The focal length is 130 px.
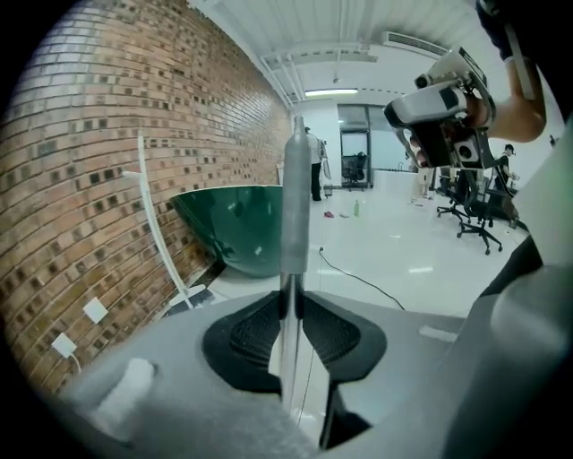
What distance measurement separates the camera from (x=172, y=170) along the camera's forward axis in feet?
1.998

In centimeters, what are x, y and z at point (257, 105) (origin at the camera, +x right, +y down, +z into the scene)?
(-43.6, -168.3, 147.5)

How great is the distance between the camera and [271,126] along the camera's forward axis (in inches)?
79.26

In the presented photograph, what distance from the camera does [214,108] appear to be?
818 mm

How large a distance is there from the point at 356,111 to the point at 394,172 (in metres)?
2.138

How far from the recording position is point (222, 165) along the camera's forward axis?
3.377ft

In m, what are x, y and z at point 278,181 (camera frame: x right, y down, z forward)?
(-0.187, -0.844, 2.440)

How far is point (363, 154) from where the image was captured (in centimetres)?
339.1

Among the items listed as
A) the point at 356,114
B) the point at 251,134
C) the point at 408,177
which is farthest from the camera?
the point at 356,114

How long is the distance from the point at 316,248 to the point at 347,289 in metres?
0.478

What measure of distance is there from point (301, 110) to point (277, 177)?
8.414 feet

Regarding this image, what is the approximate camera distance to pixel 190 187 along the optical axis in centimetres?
75.0

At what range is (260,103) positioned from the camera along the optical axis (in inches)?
60.79

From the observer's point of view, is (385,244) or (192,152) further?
(385,244)

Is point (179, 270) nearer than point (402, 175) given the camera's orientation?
Yes

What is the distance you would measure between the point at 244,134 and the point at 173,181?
1043 mm

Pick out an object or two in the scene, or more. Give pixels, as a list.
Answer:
- broom handle (294, 196)

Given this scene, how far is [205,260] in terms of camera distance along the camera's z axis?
34.94 inches
